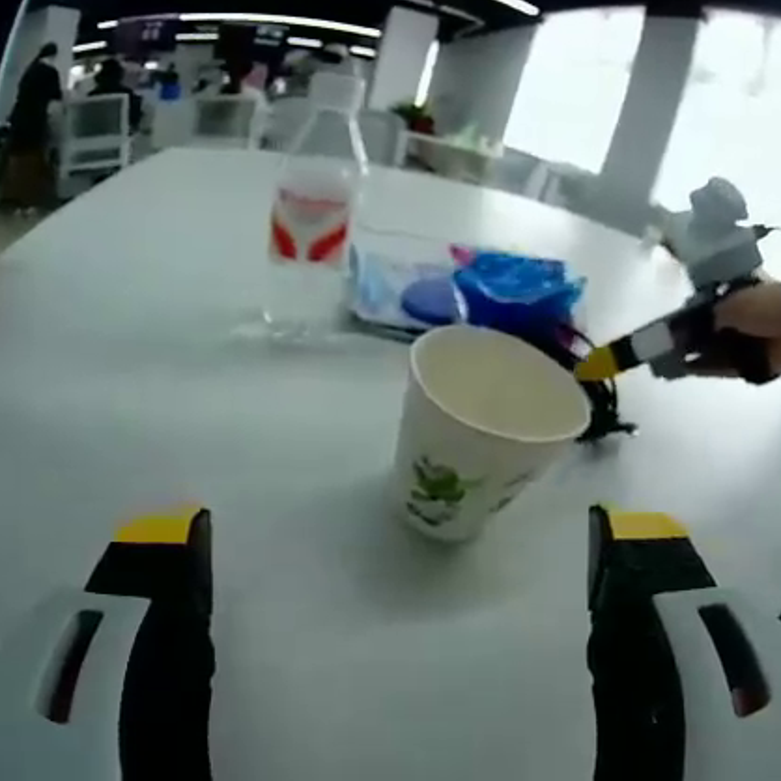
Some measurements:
**Sweeping the gripper from the image's right edge toward its left edge, which object does it meet first, the plastic bottle near (322, 172) or the white paper cup?**
the white paper cup

**If you scanned the image starting at its left edge, which would you reach last, the plastic bottle near (322, 172) or the white paper cup?**
the white paper cup

**Suppose the picture is drawn on a screen starting at its bottom row. Which shows up first, the white paper cup or the plastic bottle near (322, 172)?**
the white paper cup

